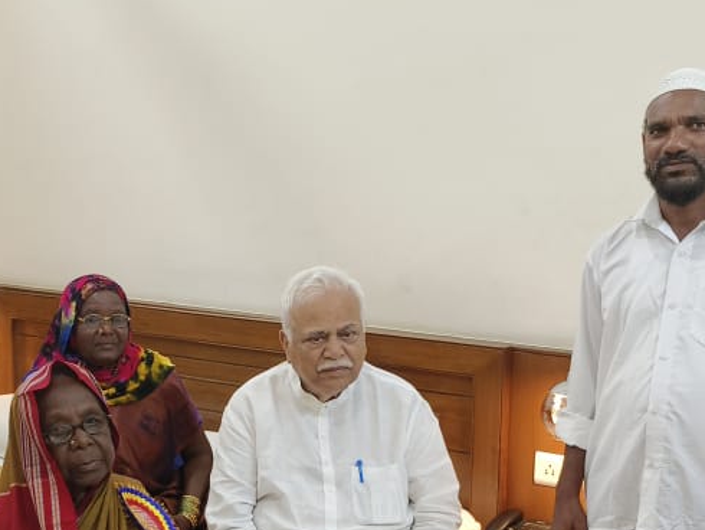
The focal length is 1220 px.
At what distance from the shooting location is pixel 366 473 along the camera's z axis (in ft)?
9.14

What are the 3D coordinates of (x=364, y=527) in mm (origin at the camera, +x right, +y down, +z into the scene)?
(28, 600, 2744)

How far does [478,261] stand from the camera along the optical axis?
3421mm

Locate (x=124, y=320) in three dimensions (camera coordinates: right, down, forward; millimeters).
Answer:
(-585, 143, 3111)

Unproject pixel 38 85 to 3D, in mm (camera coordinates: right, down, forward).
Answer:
(-1096, -619, 4309)

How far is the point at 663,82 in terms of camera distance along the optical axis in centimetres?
258

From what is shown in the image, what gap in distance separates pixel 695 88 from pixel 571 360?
714 millimetres

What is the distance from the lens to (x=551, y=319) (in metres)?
3.30

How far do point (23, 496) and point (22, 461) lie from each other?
64 millimetres

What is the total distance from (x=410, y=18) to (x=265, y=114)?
570 mm

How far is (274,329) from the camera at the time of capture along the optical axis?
12.2 ft

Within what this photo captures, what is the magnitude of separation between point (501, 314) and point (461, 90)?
2.05 ft

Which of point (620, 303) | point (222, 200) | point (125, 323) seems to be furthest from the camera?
point (222, 200)

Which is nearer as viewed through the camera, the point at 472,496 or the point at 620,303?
the point at 620,303

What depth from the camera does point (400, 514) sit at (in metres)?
2.78

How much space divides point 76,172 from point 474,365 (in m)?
1.68

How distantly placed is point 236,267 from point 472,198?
859 mm

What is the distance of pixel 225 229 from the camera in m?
3.91

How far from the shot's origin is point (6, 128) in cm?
441

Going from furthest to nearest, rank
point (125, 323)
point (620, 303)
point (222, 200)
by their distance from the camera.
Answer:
1. point (222, 200)
2. point (125, 323)
3. point (620, 303)

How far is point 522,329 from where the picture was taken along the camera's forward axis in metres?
3.35

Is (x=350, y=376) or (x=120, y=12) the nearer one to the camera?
(x=350, y=376)

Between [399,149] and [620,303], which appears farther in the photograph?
[399,149]
